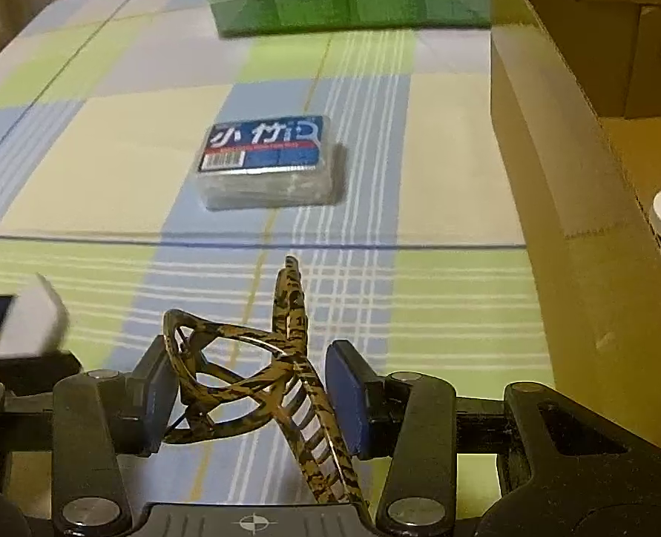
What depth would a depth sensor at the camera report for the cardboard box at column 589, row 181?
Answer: about 16.7 cm
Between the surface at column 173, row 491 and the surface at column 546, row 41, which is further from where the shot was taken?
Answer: the surface at column 173, row 491
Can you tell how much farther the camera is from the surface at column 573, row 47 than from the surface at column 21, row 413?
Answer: about 22.7 cm
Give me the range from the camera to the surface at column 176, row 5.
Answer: about 56.5 cm
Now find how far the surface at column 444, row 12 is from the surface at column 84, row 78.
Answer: about 34.9 cm
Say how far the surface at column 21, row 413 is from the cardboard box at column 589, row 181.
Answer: about 17.0 cm
